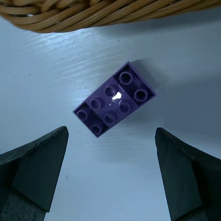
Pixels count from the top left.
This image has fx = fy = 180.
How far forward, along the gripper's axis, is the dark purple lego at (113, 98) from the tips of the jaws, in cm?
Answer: 1.4 cm.
